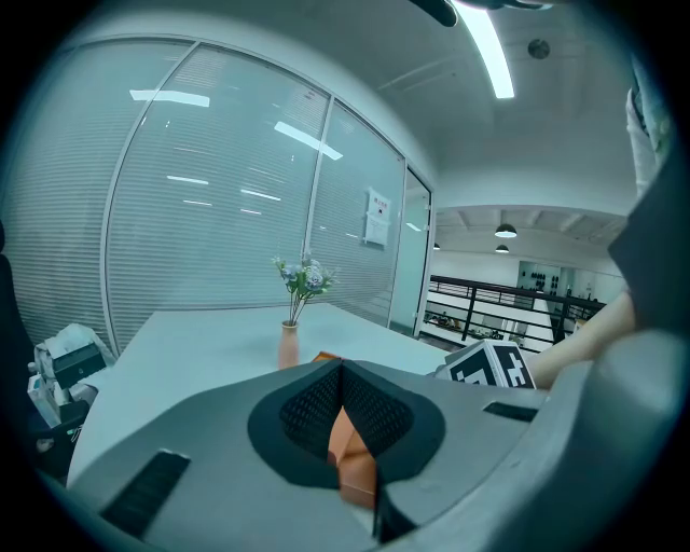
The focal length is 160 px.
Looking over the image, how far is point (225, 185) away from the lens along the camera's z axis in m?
0.655

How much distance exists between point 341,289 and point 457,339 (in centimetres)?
226.2

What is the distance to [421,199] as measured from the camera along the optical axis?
215.3 centimetres

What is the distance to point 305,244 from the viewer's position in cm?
99.9

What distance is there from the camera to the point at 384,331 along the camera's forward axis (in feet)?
2.415

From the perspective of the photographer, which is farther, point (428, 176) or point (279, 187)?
point (428, 176)

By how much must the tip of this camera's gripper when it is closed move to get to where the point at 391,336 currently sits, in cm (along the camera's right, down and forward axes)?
(19.9, 22.0, 57.5)

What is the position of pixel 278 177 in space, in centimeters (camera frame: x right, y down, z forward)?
(-38.9, -57.6, 82.7)

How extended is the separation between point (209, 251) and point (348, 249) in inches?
36.08

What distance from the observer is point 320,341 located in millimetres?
586

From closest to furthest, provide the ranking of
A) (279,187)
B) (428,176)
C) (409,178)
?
(279,187) < (409,178) < (428,176)

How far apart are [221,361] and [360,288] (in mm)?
1158

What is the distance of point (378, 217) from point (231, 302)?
4.390 ft

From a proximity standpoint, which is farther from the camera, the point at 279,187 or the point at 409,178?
the point at 409,178

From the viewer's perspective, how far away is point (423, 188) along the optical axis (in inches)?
85.75

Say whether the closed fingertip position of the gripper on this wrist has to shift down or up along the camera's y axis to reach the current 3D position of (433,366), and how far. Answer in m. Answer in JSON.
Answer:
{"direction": "down", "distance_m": 0.250}

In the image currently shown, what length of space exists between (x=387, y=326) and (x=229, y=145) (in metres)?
2.057

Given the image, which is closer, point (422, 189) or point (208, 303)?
point (208, 303)

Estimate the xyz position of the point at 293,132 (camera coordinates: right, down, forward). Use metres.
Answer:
(-0.331, -0.925, 0.818)

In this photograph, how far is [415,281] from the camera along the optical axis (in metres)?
2.304

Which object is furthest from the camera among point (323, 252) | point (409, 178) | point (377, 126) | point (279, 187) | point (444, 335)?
point (444, 335)

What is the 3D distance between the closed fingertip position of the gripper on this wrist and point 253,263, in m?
0.877

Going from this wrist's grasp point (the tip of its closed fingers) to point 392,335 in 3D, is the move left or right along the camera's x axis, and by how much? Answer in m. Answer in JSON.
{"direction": "right", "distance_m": 0.206}

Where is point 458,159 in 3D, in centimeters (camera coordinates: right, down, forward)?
(194.2, -200.6, 209.5)

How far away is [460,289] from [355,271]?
2273 mm

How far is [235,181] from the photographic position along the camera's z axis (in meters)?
0.682

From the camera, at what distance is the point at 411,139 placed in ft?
5.644
